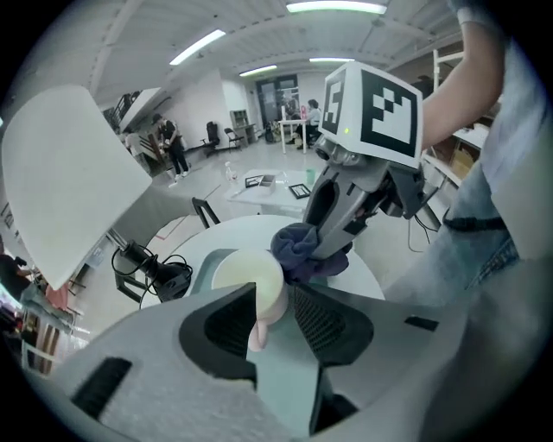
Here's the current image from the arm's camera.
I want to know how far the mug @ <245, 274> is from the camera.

139 mm

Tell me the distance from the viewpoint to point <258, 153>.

3236 mm

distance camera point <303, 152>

2863 mm

